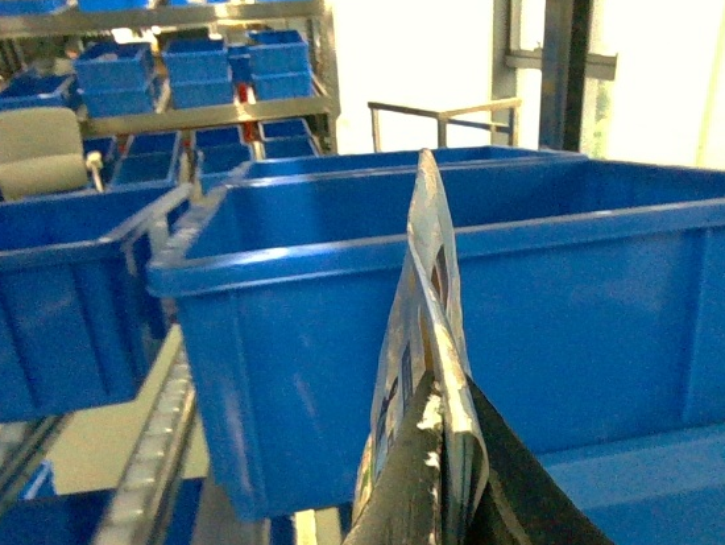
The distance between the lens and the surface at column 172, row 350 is 27.1 in.
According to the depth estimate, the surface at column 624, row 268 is 12.5 in from the camera.
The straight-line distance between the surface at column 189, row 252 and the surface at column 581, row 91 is 26.5 in.
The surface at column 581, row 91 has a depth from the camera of 30.3 in.
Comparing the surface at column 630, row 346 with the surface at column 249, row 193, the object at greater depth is the surface at column 249, row 193.
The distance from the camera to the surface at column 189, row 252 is 12.5 in.
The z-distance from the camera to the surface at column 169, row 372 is 24.5 in.
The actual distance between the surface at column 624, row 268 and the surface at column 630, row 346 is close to 2.2 in.
